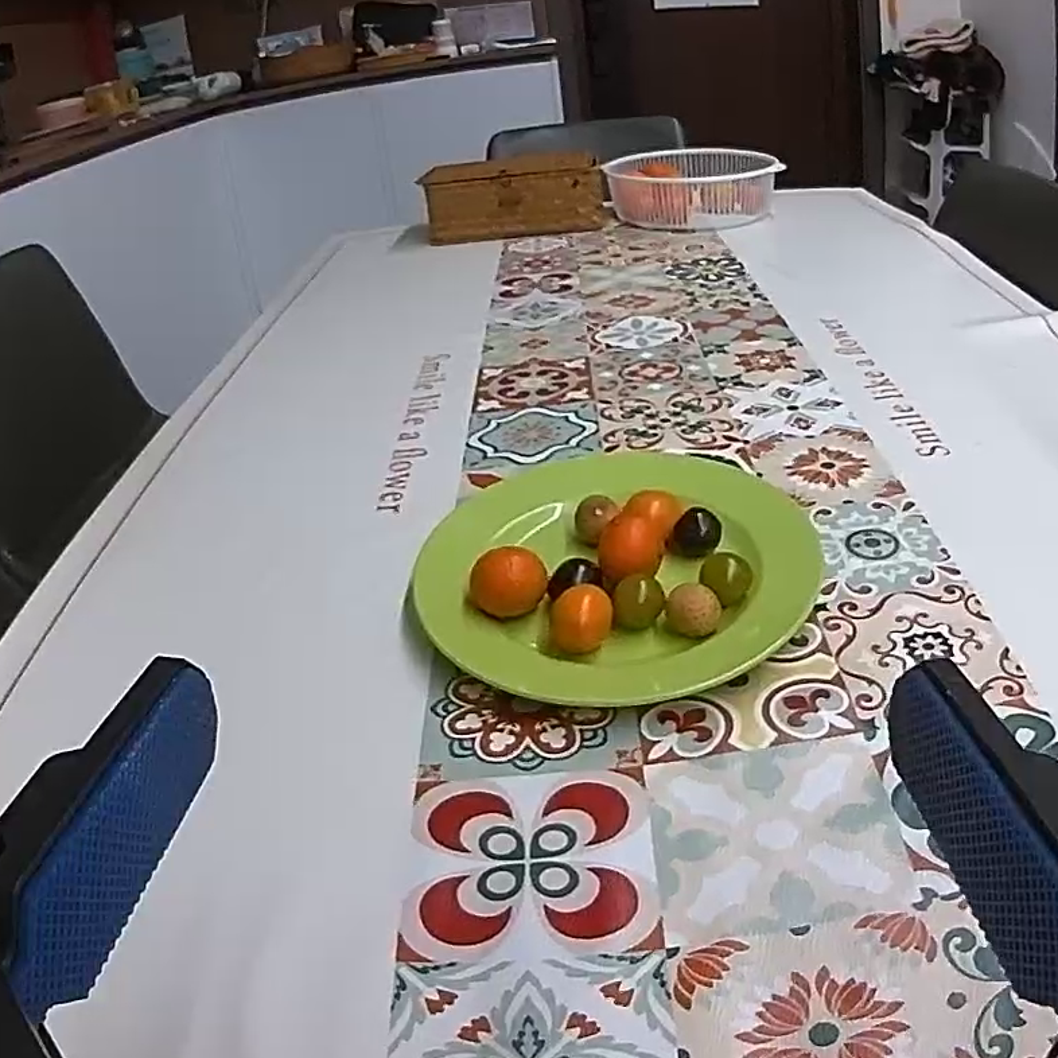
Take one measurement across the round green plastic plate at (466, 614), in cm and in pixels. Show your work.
Physical size ≈ 21.4 cm
Edge pixels: (409, 580), (823, 580)
Apparent size = 823 − 409 = 414 px
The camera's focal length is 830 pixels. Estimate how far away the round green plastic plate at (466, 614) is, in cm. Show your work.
Distance = focal length × physical size / apparent size = 830 × 21.4 / 414 = 42.9 cm
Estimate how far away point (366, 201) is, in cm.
203.4
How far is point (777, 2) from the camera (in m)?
2.208
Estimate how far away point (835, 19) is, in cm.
222.1
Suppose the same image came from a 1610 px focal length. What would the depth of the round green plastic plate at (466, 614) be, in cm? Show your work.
Distance = focal length × physical size / apparent size = 1610 × 21.4 / 414 = 83.2 cm
